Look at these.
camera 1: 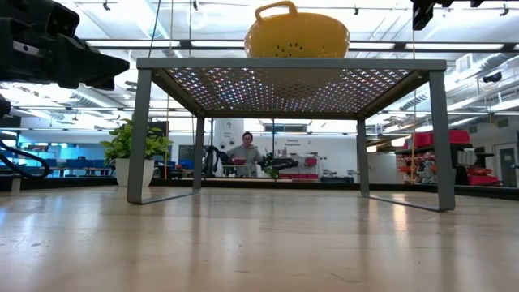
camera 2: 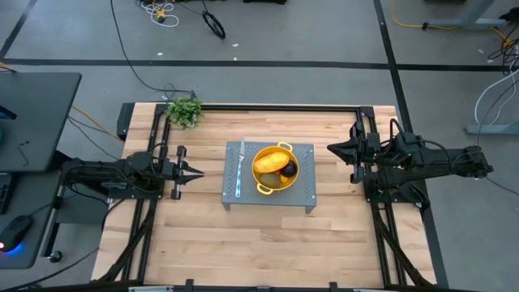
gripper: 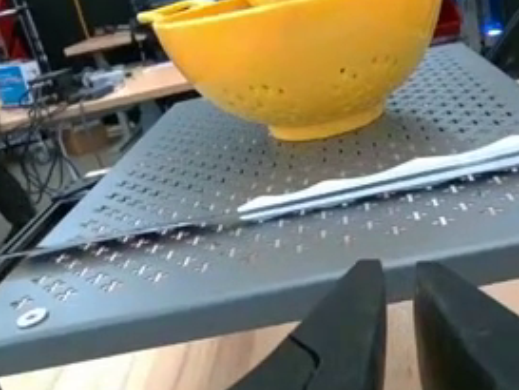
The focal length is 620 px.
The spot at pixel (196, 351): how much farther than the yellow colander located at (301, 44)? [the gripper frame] 7.5 in
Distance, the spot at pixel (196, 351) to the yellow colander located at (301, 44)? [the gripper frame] 10.3 in
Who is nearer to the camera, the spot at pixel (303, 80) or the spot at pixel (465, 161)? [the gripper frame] The spot at pixel (465, 161)
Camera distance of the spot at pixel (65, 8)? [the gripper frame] 191.7 in
